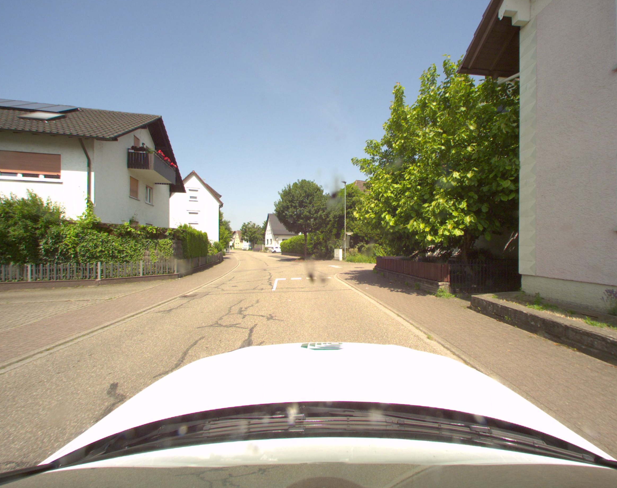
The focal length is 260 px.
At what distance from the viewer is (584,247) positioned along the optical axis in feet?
14.8

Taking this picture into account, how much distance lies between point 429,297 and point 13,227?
1474 centimetres

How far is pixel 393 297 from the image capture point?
283 inches

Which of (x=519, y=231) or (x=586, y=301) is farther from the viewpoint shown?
(x=519, y=231)

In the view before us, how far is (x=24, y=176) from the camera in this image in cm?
1280

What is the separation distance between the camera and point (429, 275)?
25.4 feet

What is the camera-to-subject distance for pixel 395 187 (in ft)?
27.1

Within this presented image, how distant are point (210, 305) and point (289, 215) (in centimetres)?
1732

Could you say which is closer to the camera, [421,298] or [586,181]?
[586,181]

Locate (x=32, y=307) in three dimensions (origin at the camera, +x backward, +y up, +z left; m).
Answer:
(-6.96, -1.64, 7.16)

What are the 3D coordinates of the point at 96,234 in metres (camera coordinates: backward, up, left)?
(-11.13, 0.38, 8.86)

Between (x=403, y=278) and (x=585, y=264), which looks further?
(x=403, y=278)

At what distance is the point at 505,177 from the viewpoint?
659 centimetres

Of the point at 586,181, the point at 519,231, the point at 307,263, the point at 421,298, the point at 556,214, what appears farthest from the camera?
the point at 307,263

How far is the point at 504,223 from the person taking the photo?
801 cm

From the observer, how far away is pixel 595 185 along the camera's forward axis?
171 inches

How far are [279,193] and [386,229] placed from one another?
19.1 meters

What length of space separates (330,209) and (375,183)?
14.9 metres

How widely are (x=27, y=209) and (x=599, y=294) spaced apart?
16.2 metres

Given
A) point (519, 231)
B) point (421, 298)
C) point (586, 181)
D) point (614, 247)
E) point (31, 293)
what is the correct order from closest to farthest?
point (614, 247) → point (586, 181) → point (519, 231) → point (421, 298) → point (31, 293)

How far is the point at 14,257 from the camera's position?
33.5 ft

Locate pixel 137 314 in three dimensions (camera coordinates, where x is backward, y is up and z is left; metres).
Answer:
(-6.32, -1.68, 4.11)

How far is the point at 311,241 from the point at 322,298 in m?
26.6
